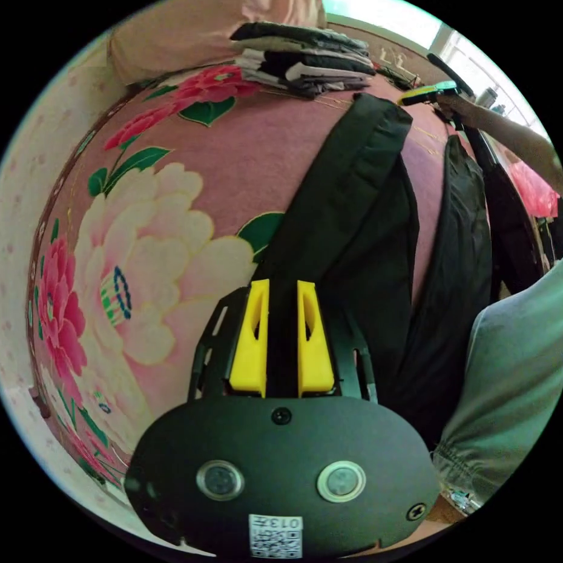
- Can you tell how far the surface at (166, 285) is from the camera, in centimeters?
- 24.5 cm
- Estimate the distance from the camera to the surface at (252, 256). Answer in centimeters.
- 24.6 cm
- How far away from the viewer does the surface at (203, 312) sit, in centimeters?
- 23.9 cm
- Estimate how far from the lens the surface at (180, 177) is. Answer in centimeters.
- 26.7 cm
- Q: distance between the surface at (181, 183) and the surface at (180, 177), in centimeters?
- 1.6 cm
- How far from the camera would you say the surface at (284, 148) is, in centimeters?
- 27.1 cm
